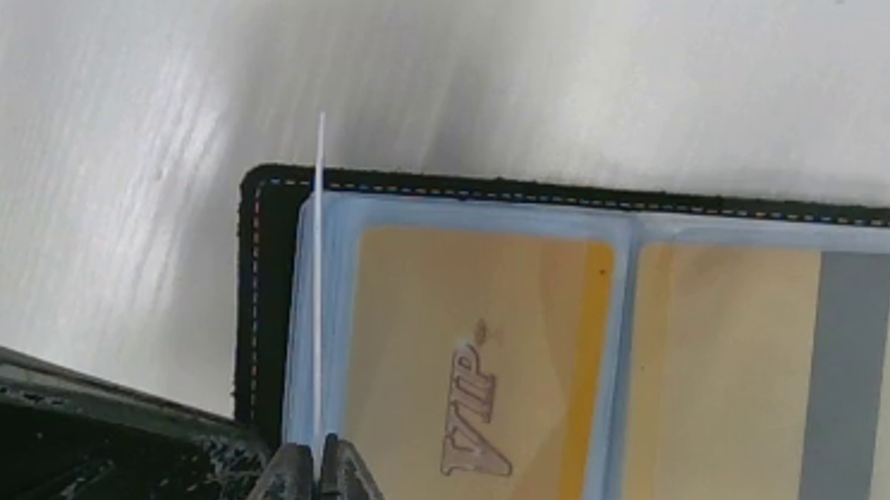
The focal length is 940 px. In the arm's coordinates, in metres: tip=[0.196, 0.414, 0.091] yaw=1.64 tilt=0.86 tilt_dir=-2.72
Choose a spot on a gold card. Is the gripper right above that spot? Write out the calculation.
Gold card: at (479, 326)
Spot straight below the gripper: (404, 418)
Error right in the image ≈ 0.013 m
Error up in the image ≈ 0.019 m
Image right, in the arm's axes = (cos(yaw), sin(yaw)) = (cos(1.64), sin(1.64)) = (-0.069, 0.998)
Image up, in the arm's axes = (-sin(yaw), cos(yaw)) = (-0.998, -0.069)
Move = error right × image right + error up × image up = 0.013 × (-0.069, 0.998) + 0.019 × (-0.998, -0.069) = (-0.020, 0.012) m
Goal = tip + move = (0.196, 0.414) + (-0.020, 0.012) = (0.176, 0.426) m
Length of the move = √((-0.020)² + 0.012²) = 0.023 m
Lined up (within 0.02 m)? 0.023 ≥ 0.02, so no
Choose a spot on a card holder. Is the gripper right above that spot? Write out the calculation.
Card holder: at (826, 350)
Spot straight below the gripper: (404, 418)
Error right in the image ≈ 0.080 m
Error up in the image ≈ 0.015 m
Image right, in the arm's axes = (cos(yaw), sin(yaw)) = (cos(1.64), sin(1.64)) = (-0.069, 0.998)
Image up, in the arm's axes = (-sin(yaw), cos(yaw)) = (-0.998, -0.069)
Move = error right × image right + error up × image up = 0.080 × (-0.069, 0.998) + 0.015 × (-0.998, -0.069) = (-0.020, 0.079) m
Goal = tip + move = (0.196, 0.414) + (-0.020, 0.079) = (0.176, 0.493) m
Length of the move = √((-0.020)² + 0.079²) = 0.081 m
Lined up (within 0.02 m)? 0.081 ≥ 0.02, so no
